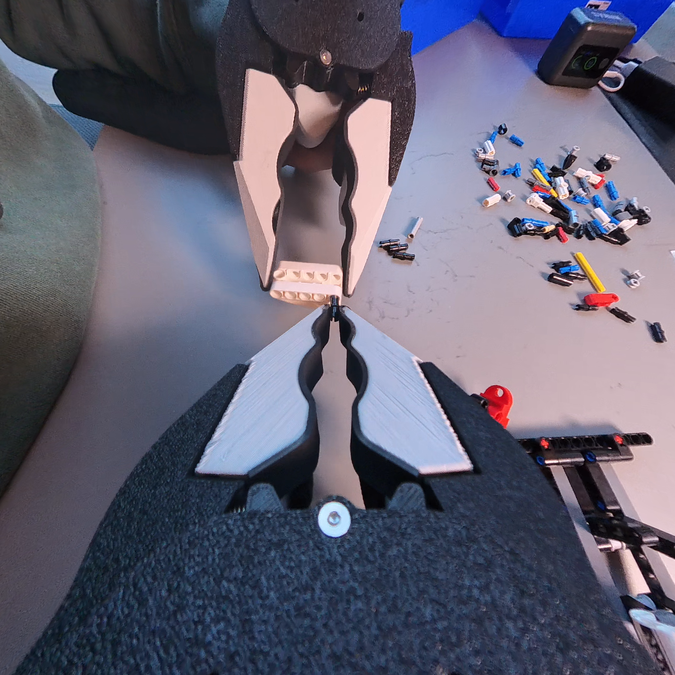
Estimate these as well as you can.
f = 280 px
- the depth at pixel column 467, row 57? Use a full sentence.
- In this image, the depth of pixel column 467, row 57 is roughly 14.9 in.
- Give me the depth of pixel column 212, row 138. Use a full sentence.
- The distance between the camera and pixel column 212, row 138 comes out to 9.3 in.
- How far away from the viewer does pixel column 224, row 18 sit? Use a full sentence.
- The camera sees pixel column 224, row 18 at a depth of 5.0 in.
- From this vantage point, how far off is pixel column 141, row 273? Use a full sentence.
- Along the camera's viewing axis, pixel column 141, row 273 is 7.5 in out.
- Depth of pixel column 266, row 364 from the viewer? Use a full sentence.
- Relative to the camera, pixel column 266, row 364 sits at a depth of 3.8 in.
